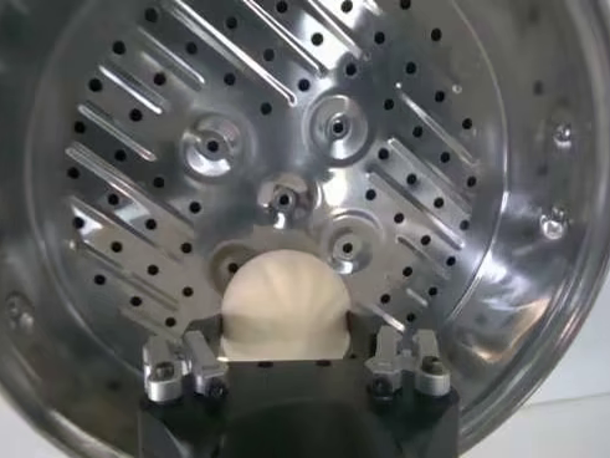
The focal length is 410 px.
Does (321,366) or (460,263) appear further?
(460,263)

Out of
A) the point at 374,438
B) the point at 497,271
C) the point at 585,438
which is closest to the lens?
the point at 374,438

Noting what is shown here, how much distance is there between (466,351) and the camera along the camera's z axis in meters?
0.249

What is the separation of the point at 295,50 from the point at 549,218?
0.167m

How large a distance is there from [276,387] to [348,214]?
12.2 cm

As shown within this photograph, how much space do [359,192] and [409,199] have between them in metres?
0.032

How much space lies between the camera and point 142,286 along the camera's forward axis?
237 mm

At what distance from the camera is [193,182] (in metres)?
0.228

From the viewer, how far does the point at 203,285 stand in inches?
9.60

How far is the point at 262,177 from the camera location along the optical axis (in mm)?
233

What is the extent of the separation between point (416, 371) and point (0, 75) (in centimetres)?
20.9

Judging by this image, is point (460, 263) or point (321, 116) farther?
point (460, 263)

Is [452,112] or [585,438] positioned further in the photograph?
[585,438]

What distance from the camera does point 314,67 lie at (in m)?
0.226

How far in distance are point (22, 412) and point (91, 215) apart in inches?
4.04

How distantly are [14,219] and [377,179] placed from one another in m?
0.197

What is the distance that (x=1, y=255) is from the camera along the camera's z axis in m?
0.184

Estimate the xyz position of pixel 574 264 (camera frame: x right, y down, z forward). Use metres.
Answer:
(0.135, 0.018, 0.214)

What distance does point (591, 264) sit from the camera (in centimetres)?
20.9

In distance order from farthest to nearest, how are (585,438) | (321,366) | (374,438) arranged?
(585,438), (321,366), (374,438)

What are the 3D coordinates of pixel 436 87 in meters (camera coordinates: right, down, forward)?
(0.075, -0.081, 0.242)

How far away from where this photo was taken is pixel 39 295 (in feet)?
0.672

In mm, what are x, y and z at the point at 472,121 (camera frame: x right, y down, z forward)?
(99, -63, 250)
